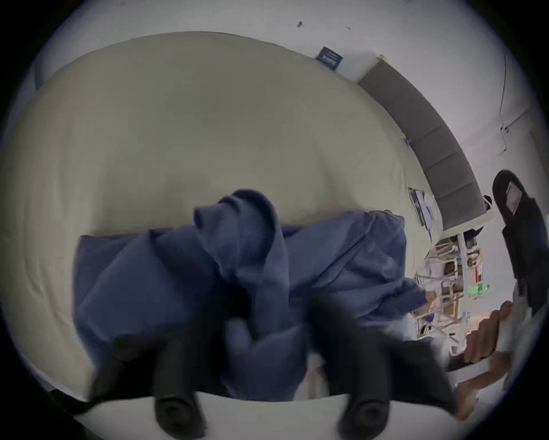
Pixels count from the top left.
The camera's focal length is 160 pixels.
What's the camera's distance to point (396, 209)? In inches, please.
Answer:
12.0 in.
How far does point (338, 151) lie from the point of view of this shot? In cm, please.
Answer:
24.8 cm.
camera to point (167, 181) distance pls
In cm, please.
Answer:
11.9 cm.
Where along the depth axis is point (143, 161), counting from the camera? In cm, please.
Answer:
11.1 cm.
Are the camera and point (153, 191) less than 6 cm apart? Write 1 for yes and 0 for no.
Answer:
0
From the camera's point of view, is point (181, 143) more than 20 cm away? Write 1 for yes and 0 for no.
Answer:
0
